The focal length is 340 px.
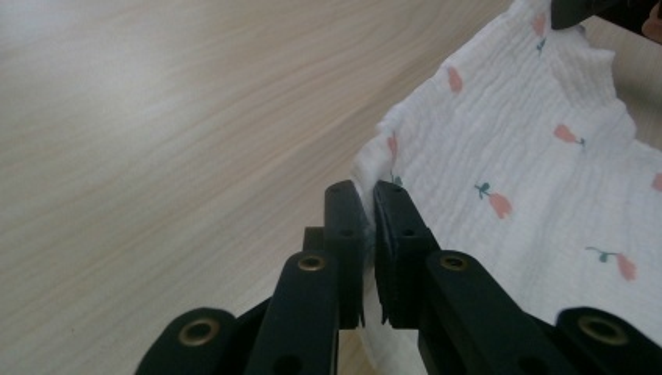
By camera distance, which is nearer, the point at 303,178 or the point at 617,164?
the point at 303,178

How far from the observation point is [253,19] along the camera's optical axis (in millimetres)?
283

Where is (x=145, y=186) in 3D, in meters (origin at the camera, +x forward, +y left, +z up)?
(0.171, 0.094, 0.001)

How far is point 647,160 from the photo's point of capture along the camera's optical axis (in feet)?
0.796

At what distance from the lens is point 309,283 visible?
0.067 m

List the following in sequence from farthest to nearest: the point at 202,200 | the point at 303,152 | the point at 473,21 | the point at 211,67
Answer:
1. the point at 473,21
2. the point at 211,67
3. the point at 303,152
4. the point at 202,200

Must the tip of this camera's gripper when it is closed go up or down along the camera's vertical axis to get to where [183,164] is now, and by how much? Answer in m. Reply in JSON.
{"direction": "up", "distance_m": 0.020}

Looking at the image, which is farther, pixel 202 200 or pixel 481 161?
pixel 481 161

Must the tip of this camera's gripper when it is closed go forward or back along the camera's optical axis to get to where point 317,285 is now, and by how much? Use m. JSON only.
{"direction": "back", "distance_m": 0.047}

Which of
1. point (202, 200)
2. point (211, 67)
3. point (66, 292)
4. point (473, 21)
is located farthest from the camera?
point (473, 21)

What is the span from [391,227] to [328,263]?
0.065 ft

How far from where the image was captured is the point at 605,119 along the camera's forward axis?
0.251 m

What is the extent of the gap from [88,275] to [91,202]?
0.038m

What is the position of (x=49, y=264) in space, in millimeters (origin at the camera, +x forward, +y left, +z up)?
(142, 119, -32)

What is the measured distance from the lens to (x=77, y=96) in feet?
0.656

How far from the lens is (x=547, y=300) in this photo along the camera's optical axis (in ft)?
0.560

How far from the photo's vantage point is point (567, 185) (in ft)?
0.722

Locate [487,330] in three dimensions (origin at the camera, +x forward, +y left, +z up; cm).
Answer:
(5.3, -2.5, -2.3)

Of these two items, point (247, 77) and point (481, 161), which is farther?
point (247, 77)

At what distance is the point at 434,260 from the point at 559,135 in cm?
22.4

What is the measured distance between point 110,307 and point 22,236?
54 mm

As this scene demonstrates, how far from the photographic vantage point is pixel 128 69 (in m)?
0.222

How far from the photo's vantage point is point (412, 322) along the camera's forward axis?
8.1cm

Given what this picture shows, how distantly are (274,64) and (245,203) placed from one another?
0.124 m

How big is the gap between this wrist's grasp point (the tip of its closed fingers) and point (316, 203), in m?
0.072

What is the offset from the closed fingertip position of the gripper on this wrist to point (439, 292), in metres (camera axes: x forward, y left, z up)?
(-0.049, -0.011, -0.013)

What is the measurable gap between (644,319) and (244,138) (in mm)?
237
